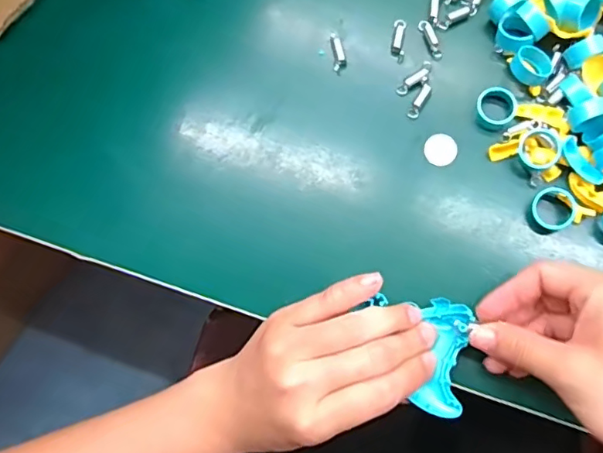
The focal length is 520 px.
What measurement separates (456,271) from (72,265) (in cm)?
88.0

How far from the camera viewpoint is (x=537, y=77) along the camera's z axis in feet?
1.00

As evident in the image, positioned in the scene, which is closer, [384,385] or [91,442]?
[384,385]

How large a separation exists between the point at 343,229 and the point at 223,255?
0.08 m

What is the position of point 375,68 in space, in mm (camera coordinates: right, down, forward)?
(50, -105, 338)

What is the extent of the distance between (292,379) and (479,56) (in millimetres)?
232

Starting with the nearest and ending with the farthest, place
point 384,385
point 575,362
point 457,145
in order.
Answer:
point 575,362, point 384,385, point 457,145

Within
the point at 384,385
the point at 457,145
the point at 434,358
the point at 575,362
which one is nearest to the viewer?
the point at 575,362

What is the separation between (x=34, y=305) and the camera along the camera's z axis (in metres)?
1.04

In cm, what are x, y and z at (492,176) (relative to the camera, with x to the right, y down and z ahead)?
(12.1, -3.1, 31.3)

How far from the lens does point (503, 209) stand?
1.011 feet

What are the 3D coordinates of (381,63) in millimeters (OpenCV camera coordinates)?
(54, -109, 339)

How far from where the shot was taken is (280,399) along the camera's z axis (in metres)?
0.27

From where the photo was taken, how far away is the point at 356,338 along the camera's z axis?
27.3 centimetres

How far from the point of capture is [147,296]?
1.13 m

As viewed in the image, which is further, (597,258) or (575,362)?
(597,258)

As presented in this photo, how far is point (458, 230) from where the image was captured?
1.025 feet

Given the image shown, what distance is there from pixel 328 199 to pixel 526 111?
0.451 feet

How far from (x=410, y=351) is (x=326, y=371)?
1.86 inches

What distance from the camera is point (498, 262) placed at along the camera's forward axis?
12.00 inches

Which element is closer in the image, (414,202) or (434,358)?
(434,358)

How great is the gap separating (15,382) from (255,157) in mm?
910

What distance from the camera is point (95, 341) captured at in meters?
1.11
